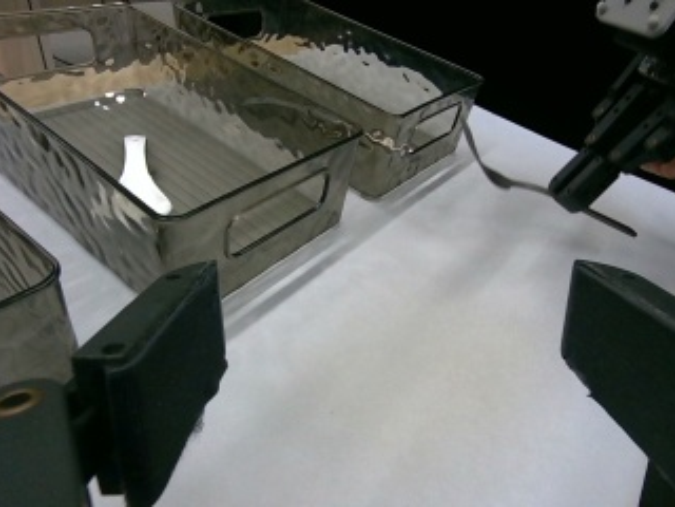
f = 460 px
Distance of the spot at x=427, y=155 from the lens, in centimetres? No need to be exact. about 41 centimetres
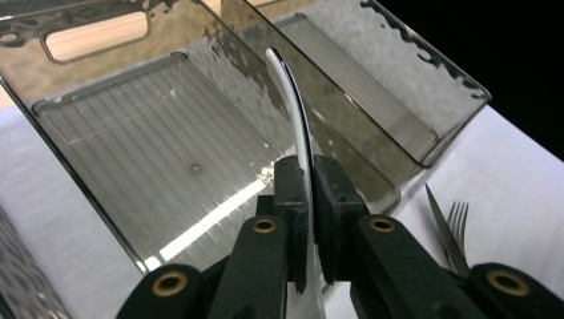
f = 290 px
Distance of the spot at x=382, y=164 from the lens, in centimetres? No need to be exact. about 24 centimetres
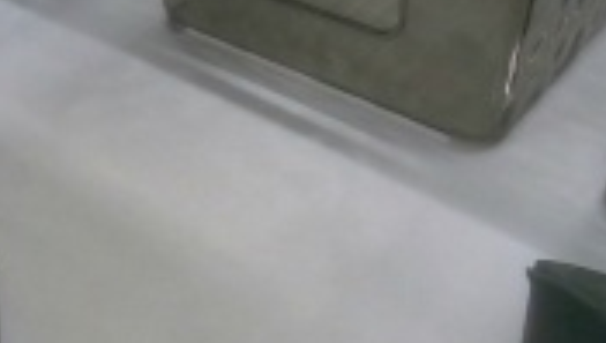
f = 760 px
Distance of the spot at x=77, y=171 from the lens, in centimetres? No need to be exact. about 26 centimetres
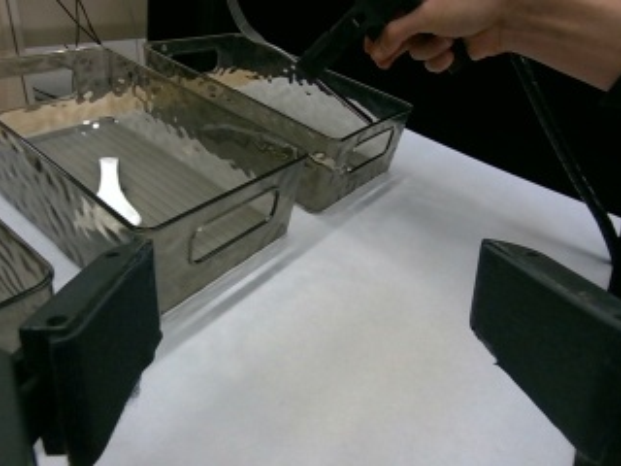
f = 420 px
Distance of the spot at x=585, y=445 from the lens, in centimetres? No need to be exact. about 7 centimetres
